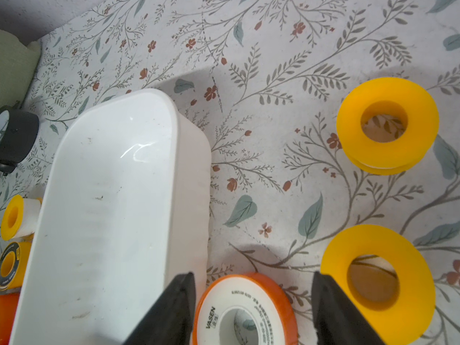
A laser rangefinder at the camera fires one pulse that strikes both the orange spool at x=246, y=333 and the plain yellow spool at x=399, y=318. Does the reflection off the orange spool at x=246, y=333 come back later? Return JSON.
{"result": "yes"}

With +z pointing forward from the camera, does the plain yellow spool at x=399, y=318 have the greater z coordinate compared with the orange spool at x=246, y=333? Return JSON.
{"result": "no"}

Is this statement false or true: the orange spool at x=246, y=333 is not to the right of the plain yellow spool at x=399, y=318? Return JSON.
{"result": "true"}

Suppose each object is pasted where the other one was. Is the orange spool at x=246, y=333 now to the right or left of the plain yellow spool at x=399, y=318? Return JSON.
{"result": "right"}

